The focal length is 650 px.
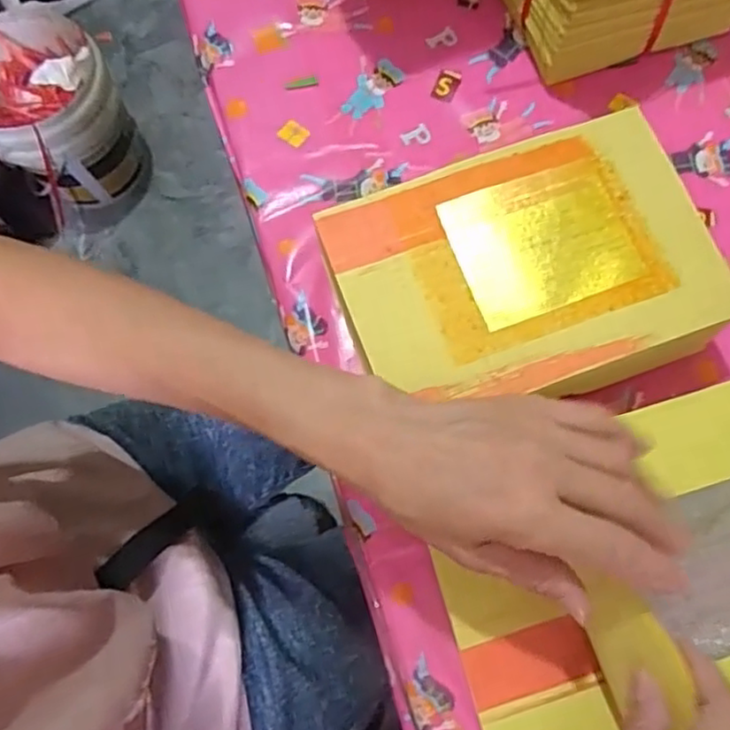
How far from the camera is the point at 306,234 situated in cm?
48.4

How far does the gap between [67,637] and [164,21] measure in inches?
59.05

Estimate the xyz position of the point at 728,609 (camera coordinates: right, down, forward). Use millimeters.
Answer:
(205, 137, 352)

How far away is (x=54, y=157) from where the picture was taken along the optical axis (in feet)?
3.836

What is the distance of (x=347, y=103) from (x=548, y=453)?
0.350 meters

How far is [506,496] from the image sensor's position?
0.866 ft

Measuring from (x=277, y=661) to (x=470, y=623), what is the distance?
0.214 metres

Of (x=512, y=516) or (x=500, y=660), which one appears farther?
(x=500, y=660)

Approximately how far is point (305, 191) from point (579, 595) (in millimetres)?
344

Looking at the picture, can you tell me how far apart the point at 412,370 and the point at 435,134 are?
8.68 inches

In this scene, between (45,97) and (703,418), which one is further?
(45,97)

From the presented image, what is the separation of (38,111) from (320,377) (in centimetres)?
114.1

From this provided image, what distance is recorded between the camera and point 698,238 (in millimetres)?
392

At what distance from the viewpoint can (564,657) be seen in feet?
1.163

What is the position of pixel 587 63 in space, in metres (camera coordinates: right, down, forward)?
(0.174, -0.235, 0.487)

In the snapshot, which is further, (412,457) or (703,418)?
(703,418)

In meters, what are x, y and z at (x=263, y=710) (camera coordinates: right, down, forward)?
(-0.074, 0.261, 0.510)

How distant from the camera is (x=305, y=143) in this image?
503mm

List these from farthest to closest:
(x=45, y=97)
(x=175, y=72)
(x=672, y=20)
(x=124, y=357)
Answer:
(x=175, y=72) → (x=45, y=97) → (x=672, y=20) → (x=124, y=357)

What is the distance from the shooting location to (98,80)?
45.14 inches

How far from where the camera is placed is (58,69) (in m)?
1.180

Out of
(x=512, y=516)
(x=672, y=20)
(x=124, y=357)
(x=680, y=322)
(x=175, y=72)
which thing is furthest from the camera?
(x=175, y=72)

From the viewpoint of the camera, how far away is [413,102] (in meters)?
0.504
